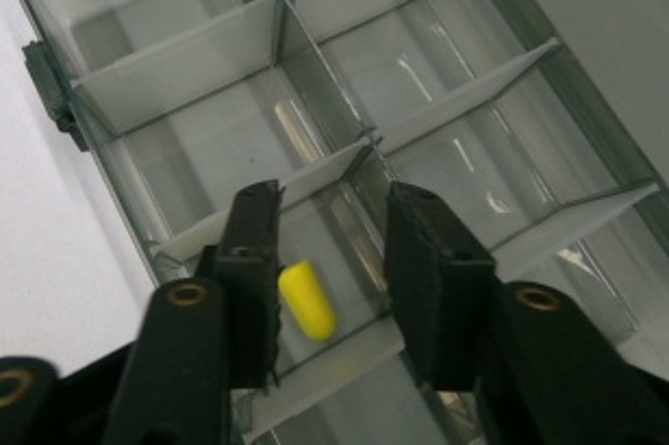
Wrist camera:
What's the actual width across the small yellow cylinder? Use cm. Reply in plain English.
Maybe 1 cm.
